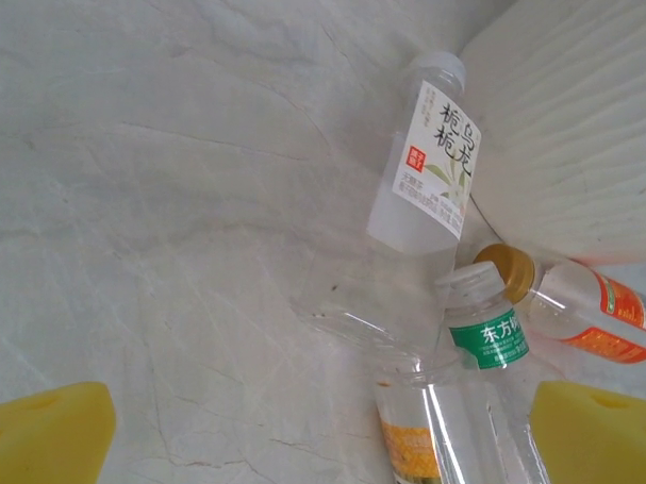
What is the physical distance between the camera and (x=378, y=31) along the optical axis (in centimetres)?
30.3

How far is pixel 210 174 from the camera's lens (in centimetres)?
21.8

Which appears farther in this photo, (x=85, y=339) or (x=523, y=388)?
(x=523, y=388)

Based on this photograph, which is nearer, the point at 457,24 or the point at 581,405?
the point at 581,405

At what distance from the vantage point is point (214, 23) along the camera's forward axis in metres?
0.24

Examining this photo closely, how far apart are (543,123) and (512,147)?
2.5 centimetres

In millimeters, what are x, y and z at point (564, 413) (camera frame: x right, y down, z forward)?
(48, 34, 82)

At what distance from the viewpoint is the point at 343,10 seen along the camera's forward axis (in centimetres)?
28.8

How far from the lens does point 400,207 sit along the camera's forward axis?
0.21 metres

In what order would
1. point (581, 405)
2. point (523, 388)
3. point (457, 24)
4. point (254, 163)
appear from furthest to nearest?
1. point (457, 24)
2. point (523, 388)
3. point (254, 163)
4. point (581, 405)

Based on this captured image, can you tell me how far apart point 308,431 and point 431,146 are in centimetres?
16.9

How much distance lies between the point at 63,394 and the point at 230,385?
129 millimetres

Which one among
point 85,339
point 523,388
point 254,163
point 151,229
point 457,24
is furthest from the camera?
point 457,24

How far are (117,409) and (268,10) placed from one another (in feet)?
0.77

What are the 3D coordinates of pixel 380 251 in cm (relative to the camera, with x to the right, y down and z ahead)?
(3.6, 0.6, 26.6)

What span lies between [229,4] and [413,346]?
9.23 inches

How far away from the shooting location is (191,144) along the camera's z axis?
216 mm

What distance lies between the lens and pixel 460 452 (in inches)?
8.04

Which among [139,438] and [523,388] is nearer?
[139,438]

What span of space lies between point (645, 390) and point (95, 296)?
480mm

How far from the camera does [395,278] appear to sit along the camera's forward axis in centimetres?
26.9

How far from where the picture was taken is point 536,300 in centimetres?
29.0

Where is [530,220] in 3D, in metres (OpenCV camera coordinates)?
(0.146, -0.015, 0.294)
